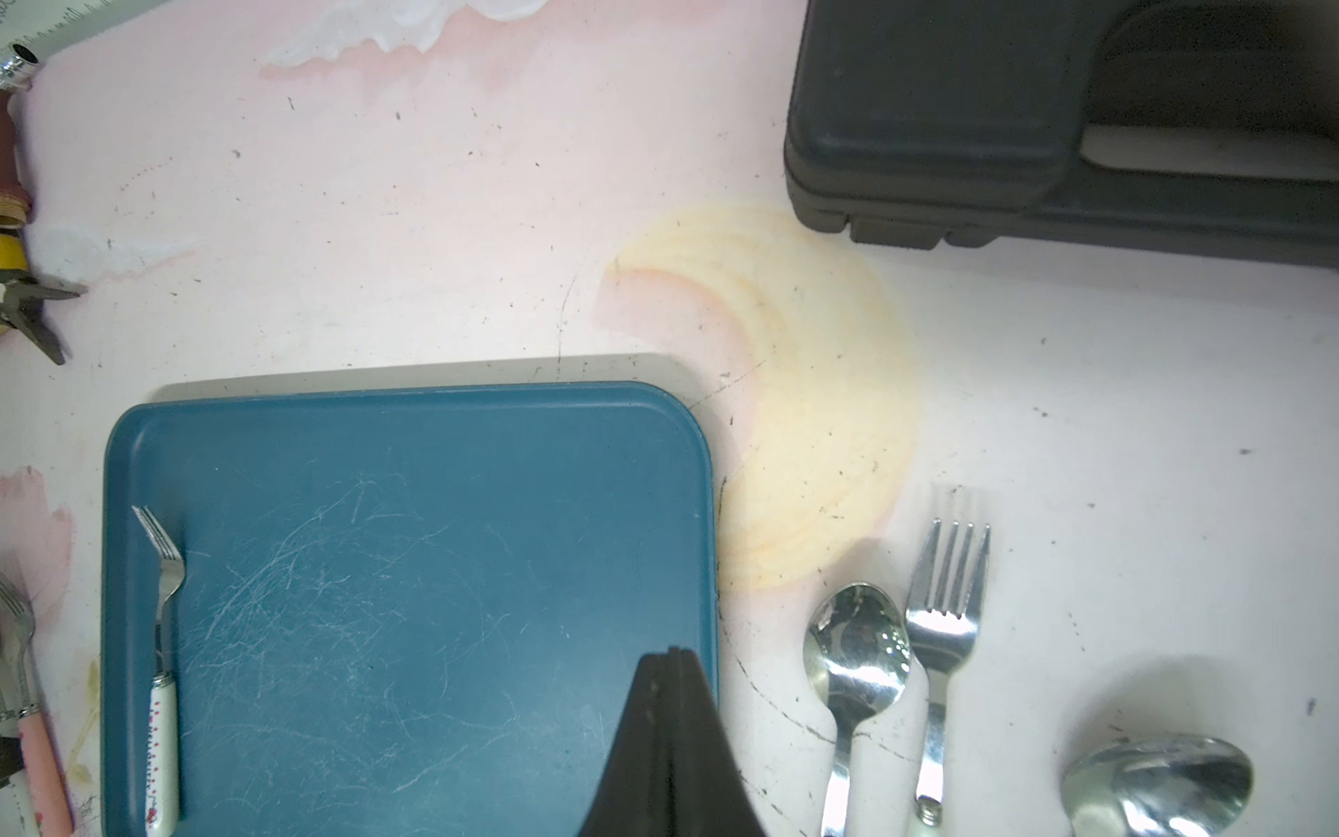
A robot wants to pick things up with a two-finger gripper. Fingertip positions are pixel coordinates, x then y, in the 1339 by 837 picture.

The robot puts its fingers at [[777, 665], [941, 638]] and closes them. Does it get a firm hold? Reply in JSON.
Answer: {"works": true}

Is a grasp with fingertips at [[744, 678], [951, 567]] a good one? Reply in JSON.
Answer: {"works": true}

